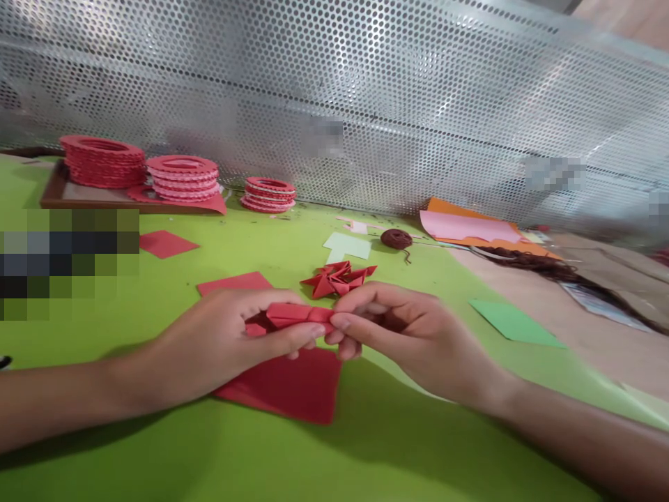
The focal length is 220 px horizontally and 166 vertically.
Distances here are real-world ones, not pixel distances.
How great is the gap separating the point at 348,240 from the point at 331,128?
120.7 centimetres

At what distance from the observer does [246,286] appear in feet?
0.77

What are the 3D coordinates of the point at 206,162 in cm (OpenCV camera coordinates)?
(-23.9, -21.9, 37.4)

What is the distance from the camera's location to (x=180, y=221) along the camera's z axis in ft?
1.06

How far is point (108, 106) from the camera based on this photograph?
1036 millimetres

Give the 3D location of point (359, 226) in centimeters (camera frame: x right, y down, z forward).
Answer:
(5.3, -7.5, 52.3)

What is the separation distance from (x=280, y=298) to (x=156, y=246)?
0.778 ft

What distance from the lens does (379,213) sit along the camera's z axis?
2.290 ft

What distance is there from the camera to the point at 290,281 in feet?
0.87

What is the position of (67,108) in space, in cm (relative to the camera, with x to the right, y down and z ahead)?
(-156.3, -112.0, 102.0)

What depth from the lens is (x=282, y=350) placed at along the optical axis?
0.12 m

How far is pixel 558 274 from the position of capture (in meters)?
0.57

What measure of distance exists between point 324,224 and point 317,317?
0.37 meters

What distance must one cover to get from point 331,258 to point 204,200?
0.28 meters

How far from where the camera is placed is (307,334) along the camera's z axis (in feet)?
0.42

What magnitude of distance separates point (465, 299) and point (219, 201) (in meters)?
0.46

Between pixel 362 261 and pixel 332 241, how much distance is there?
0.07m

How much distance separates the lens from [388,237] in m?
0.43
